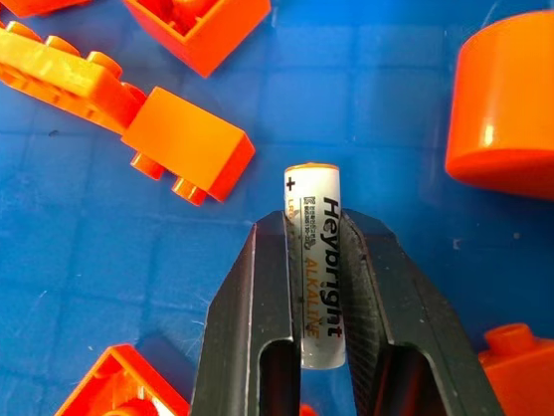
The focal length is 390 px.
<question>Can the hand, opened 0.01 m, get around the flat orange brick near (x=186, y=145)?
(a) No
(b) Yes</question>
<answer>a</answer>
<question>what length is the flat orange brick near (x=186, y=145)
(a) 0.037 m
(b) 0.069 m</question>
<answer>a</answer>
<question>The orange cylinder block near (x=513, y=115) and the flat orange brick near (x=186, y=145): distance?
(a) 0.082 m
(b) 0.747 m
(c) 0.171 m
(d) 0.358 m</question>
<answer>a</answer>
